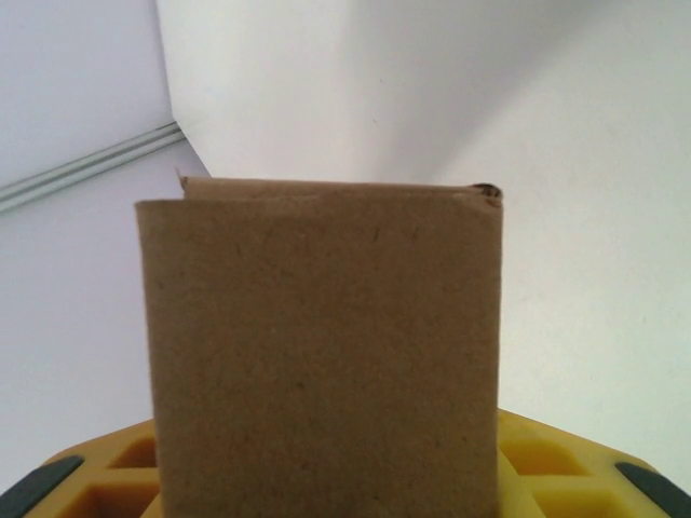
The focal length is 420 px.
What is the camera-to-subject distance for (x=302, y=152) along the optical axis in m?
0.417

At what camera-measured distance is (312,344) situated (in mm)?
54

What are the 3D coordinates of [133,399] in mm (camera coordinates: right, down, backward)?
(-351, 231, -685)

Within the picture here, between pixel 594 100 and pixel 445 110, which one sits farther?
pixel 445 110

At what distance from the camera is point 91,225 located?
72.7 centimetres

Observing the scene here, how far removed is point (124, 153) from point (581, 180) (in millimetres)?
774

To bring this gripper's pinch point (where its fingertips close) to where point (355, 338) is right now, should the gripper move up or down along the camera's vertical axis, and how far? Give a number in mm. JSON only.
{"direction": "up", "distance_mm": 25}

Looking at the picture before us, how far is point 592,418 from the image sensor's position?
271 mm

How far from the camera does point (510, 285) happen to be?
0.270 meters

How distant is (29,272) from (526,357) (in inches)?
29.52

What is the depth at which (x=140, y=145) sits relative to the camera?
767 millimetres

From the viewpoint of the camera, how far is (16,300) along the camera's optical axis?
0.663m

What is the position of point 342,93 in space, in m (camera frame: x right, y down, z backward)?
(-0.004, -0.123, -0.312)

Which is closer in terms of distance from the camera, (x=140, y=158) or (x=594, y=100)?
(x=594, y=100)

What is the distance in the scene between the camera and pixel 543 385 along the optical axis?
0.294m

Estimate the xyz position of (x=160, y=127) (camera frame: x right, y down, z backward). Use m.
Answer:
(-0.352, -0.246, -0.787)

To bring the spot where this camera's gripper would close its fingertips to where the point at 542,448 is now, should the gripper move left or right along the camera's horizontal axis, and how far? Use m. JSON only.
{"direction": "right", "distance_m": 0.031}

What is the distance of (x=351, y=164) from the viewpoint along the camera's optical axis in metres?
0.353

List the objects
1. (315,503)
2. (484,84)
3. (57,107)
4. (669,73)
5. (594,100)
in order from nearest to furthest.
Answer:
(315,503) → (669,73) → (594,100) → (484,84) → (57,107)

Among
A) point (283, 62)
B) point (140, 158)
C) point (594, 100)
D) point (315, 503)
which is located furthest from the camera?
point (140, 158)

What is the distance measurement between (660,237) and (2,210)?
0.859 m

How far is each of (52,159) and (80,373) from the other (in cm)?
35.1

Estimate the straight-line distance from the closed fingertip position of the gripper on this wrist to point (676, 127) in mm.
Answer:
157

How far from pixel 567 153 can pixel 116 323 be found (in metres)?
0.725

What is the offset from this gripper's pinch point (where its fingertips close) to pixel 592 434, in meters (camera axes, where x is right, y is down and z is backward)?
(0.162, 0.082, -0.186)

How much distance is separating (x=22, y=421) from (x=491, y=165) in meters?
0.756
